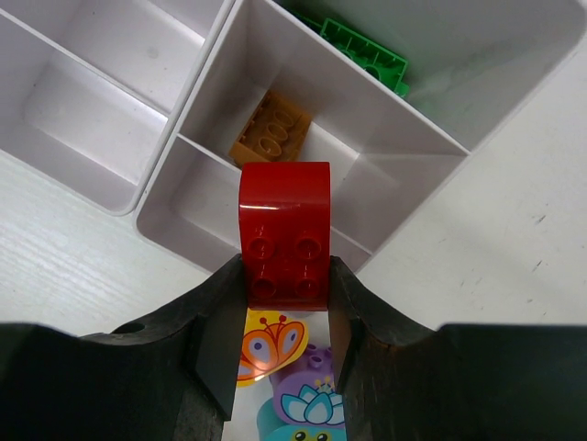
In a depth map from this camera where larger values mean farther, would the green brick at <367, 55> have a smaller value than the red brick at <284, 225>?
no
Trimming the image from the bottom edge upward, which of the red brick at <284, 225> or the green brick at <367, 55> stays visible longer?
the green brick
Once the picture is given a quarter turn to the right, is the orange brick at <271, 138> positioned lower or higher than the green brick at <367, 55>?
higher
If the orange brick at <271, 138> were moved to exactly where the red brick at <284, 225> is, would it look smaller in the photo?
no
